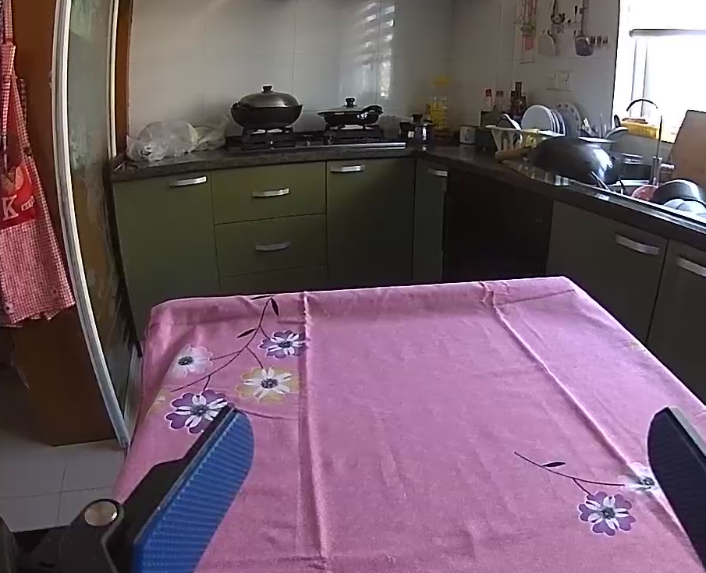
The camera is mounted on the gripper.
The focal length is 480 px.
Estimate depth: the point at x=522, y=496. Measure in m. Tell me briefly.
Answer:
From where the picture was taken, the point at x=522, y=496 is about 0.341 m away.
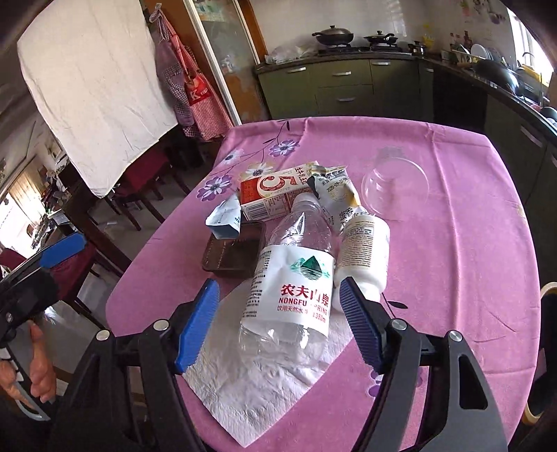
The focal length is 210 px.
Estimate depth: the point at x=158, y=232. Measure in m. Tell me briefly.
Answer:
From where the picture was taken, the point at x=158, y=232 is about 0.344 m away.
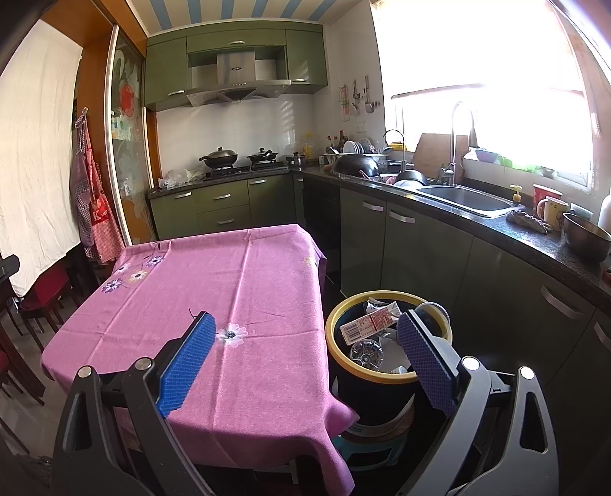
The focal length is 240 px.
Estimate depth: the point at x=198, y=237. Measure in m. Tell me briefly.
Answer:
From where the picture was taken, the point at x=198, y=237 is about 0.670 m away.
